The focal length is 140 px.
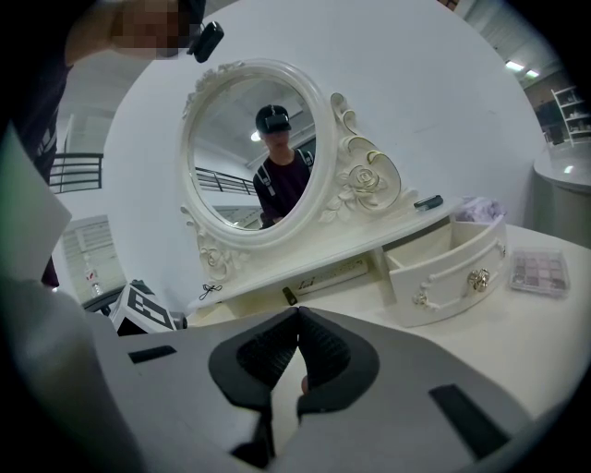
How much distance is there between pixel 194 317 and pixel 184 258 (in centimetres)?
28.9

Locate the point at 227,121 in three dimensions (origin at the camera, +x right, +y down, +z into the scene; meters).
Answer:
(-1.953, -3.242, 2.919)

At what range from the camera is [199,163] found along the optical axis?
313.8cm

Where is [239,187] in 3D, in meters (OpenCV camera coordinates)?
(-1.994, -1.735, 4.358)

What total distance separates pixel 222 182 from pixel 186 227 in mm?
4177

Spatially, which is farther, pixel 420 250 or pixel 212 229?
pixel 212 229

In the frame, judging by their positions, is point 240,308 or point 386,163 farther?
point 240,308

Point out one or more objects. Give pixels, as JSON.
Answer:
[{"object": "drawer", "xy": [444, 262]}, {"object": "gold knob", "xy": [477, 278]}, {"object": "palette", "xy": [540, 271]}]

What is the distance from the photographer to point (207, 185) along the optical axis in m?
3.314

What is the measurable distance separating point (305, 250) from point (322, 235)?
0.061 metres

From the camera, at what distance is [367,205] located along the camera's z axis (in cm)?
30.0

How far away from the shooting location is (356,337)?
2.27 inches

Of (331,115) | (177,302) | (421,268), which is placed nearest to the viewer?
(421,268)

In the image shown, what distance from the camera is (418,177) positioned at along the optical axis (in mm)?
289

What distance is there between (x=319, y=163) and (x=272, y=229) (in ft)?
0.643

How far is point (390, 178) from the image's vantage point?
0.894 feet

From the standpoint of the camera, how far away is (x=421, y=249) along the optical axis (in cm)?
19.0

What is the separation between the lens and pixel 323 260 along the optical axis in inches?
9.22
